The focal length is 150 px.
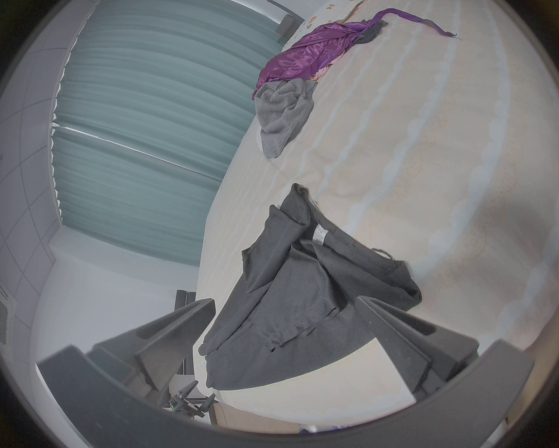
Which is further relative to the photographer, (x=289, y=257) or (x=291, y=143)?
(x=291, y=143)

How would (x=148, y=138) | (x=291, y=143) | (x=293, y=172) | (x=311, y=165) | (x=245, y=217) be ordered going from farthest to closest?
(x=148, y=138), (x=245, y=217), (x=291, y=143), (x=293, y=172), (x=311, y=165)

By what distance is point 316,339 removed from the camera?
0.13m

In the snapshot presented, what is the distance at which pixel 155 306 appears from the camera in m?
1.66

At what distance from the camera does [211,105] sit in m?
1.14

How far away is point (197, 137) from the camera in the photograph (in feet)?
4.23

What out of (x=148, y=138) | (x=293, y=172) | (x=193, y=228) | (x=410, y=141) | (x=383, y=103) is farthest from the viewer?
(x=193, y=228)

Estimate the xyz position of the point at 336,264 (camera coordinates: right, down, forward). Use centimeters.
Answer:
(5.6, 4.0, 14.3)

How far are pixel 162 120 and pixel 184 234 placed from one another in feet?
4.88

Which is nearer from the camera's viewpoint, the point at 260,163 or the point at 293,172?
the point at 293,172

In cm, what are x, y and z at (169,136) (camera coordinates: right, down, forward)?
(-108.2, -85.0, 119.7)

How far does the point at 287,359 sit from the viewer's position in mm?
144

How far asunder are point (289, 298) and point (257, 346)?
10.9 cm

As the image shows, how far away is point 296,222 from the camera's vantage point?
21.6cm

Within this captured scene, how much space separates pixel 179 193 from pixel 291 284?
1.91 m

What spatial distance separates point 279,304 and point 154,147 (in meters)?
1.84

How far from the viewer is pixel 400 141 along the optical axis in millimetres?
121

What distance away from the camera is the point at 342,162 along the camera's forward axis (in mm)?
183

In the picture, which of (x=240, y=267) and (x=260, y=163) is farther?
(x=260, y=163)

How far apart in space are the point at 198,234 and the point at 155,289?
1083 mm

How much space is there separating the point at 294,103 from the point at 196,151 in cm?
146.6

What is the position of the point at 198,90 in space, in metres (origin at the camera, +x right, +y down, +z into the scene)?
(-0.728, -1.193, 1.016)

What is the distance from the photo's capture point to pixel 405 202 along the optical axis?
4.27 inches
